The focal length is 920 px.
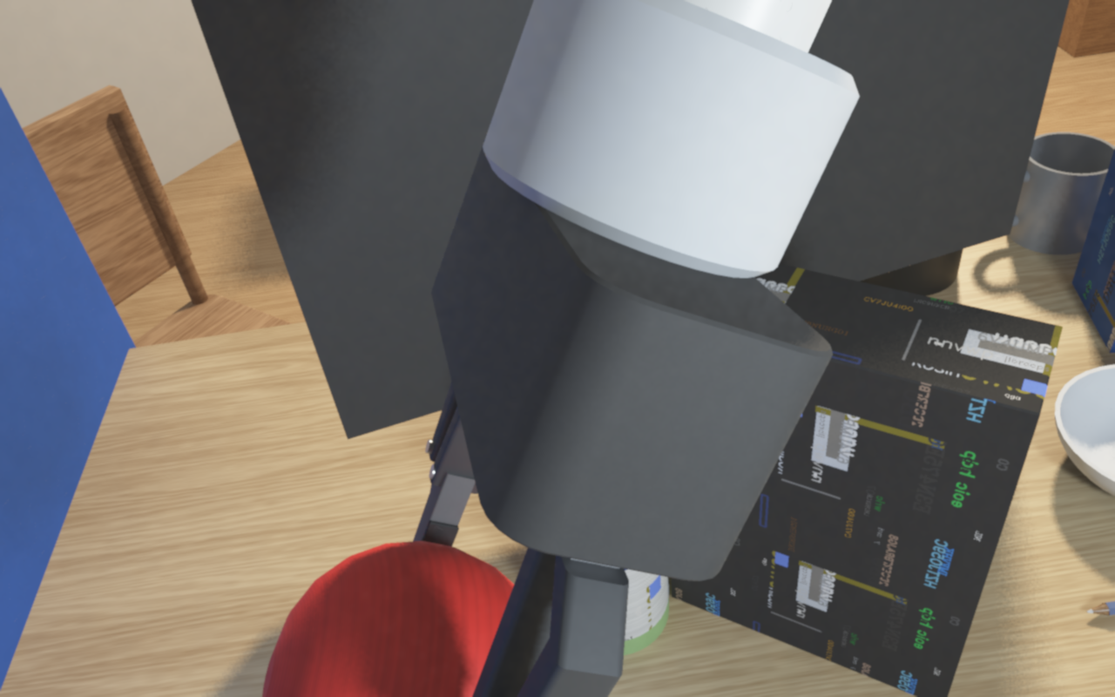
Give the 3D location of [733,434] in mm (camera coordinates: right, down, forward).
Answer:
(31, 15, 161)

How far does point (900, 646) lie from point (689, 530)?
1.216 ft

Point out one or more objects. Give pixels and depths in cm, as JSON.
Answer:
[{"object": "box", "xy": [888, 482], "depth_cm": 41.4}]

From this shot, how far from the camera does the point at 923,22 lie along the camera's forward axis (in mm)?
548

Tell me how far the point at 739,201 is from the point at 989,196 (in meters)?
0.56

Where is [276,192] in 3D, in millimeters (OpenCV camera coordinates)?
(-145, -81, 478)

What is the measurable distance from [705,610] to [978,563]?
0.595ft

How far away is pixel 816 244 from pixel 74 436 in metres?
0.56

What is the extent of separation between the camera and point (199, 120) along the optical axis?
298.9cm

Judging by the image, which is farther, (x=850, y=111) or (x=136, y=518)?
(x=136, y=518)

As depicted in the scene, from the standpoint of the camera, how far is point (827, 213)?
0.61 m

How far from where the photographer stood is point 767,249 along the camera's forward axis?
0.619ft

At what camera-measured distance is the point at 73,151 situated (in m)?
1.35

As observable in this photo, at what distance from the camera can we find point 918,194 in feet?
2.07

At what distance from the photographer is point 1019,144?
2.081ft

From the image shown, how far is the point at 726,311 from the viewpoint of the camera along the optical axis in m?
0.16

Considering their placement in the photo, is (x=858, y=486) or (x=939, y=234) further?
(x=939, y=234)

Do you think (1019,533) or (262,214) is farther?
(262,214)
